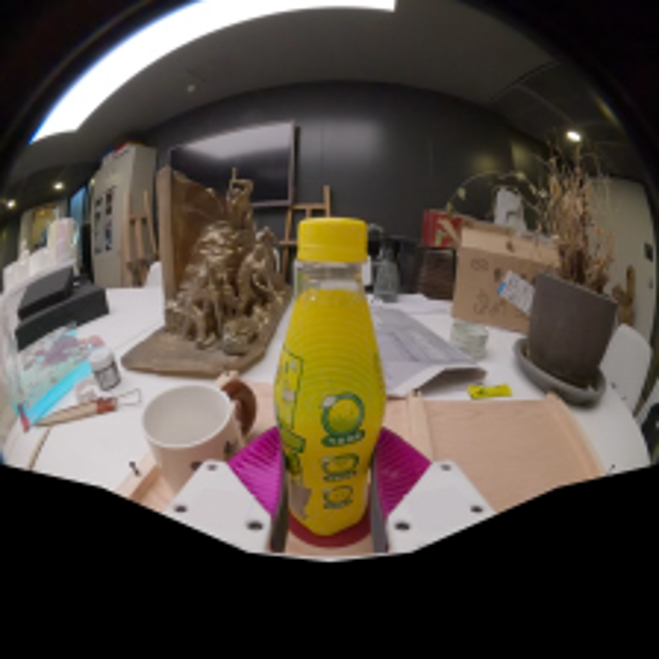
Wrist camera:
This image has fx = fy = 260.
camera to the point at 416,322 distance pls
(A) 173 mm (B) 329 mm (C) 625 mm (D) 1189 mm
C
closest to cam between the point at 219,413 and the point at 510,160?
(A) the point at 510,160 (B) the point at 219,413
B
which one is more distant the point at 333,531 or the point at 410,145
(A) the point at 333,531 (B) the point at 410,145
B
Depth-wise, which is further back, the point at 378,177 or the point at 216,339?
(A) the point at 216,339 (B) the point at 378,177
B
Please give distance of the point at 333,531 from the point at 216,339.
(A) 362 mm (B) 174 mm
A
Give the 3D distance separating the point at 510,160 and the point at 416,322.
(A) 2747 mm (B) 8721 mm (C) 15540 mm (D) 4895 mm
A
